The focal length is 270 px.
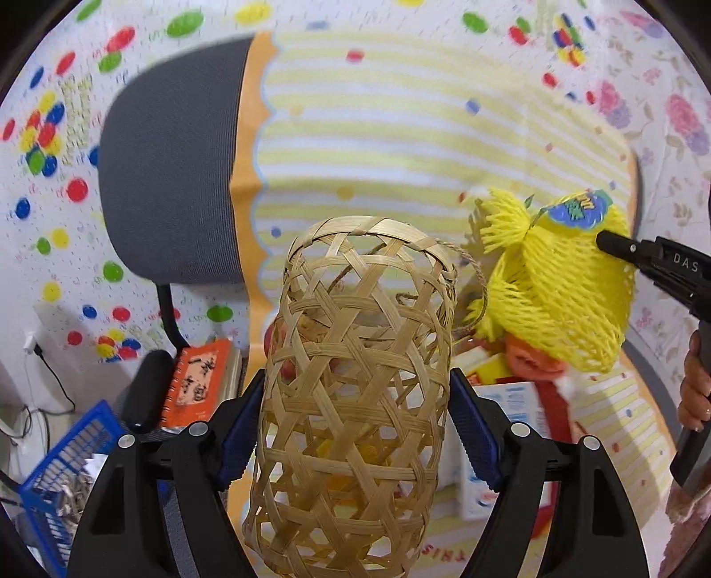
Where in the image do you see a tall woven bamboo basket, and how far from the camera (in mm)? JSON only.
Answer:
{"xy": [355, 400], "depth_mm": 83}

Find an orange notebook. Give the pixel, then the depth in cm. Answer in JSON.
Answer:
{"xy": [196, 383], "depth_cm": 23.4}

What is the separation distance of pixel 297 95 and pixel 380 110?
0.243ft

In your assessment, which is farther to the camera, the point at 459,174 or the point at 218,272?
the point at 218,272

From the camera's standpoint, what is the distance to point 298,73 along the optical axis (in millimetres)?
175

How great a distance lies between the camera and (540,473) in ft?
0.167

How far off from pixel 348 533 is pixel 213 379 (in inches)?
8.54

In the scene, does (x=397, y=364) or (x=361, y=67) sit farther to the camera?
(x=361, y=67)

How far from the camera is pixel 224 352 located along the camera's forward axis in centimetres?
25.9

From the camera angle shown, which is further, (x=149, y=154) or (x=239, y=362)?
(x=239, y=362)

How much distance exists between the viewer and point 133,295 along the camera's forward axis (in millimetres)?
381

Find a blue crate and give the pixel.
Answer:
[58,471]

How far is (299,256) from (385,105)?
0.592ft

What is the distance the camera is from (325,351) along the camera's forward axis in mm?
86

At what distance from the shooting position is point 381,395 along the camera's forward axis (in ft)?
0.269

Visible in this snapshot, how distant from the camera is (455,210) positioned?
0.790 feet

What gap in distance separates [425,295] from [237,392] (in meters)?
0.244

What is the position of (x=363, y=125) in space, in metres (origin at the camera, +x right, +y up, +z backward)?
(0.005, 0.151, -0.198)

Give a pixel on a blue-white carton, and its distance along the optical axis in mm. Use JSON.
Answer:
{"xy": [510, 400], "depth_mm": 182}

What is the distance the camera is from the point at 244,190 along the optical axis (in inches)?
8.19

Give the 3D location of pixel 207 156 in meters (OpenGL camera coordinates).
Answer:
(-0.136, 0.133, -0.196)
